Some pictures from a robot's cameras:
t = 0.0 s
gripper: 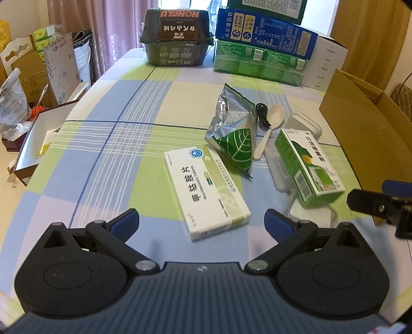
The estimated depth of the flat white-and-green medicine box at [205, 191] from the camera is 9 inches.
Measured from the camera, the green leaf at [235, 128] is 11 inches away.
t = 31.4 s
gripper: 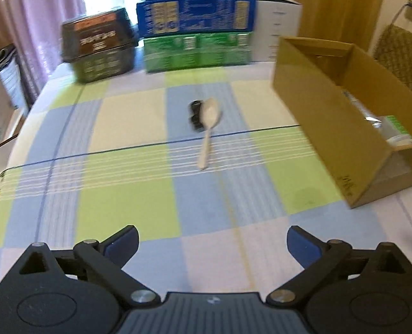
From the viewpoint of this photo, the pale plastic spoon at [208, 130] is 16 inches away.
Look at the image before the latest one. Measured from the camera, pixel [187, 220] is 8 inches away.
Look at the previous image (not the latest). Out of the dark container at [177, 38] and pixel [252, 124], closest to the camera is pixel [252, 124].
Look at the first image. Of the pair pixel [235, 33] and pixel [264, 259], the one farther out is pixel [235, 33].
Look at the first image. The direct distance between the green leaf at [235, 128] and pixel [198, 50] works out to 13 inches.
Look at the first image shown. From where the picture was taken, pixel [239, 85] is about 18 inches away.
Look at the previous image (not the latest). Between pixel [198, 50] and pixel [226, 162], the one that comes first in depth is pixel [226, 162].
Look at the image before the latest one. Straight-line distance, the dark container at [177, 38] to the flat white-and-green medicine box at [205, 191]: 16 inches.
